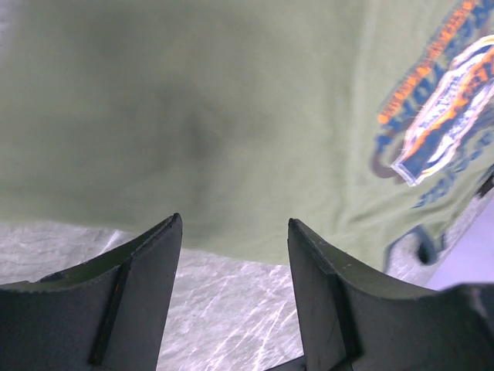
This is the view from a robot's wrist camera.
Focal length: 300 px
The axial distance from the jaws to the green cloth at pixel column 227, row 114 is seven centimetres.
